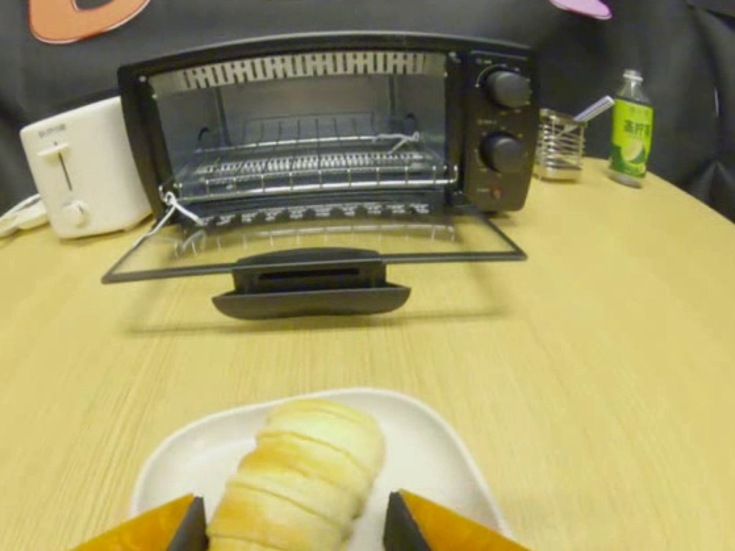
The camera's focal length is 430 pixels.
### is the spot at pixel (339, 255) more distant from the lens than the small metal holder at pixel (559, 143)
No

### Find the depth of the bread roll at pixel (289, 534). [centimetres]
That's 10.6 centimetres.

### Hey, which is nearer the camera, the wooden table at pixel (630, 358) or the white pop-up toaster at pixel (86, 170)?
The nearer one is the wooden table.

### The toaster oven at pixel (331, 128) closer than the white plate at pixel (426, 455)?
No

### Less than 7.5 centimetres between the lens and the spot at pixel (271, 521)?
No

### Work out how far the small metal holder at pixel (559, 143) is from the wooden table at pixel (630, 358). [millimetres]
Best guess: 355 millimetres.

